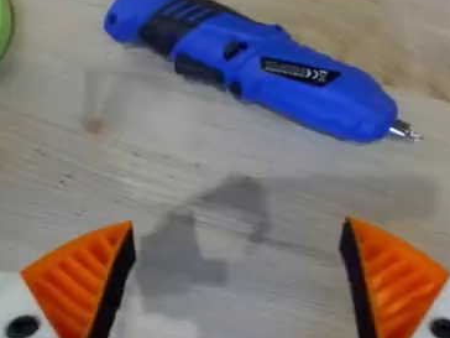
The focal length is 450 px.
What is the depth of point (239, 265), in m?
0.332
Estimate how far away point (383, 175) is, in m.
0.332
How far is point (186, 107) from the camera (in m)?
0.333
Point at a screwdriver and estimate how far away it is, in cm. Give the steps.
Location: (246, 67)
Opposite edges: (252, 102), (282, 29)
Size in pixels = sqrt((282 - 252)^2 + (102 - 29)^2) = 79 px
Real size ≈ 5.1 cm
Distance from the camera = focal length * real size / size in pixels = 450 * 5.1 / 79 = 29.1 cm
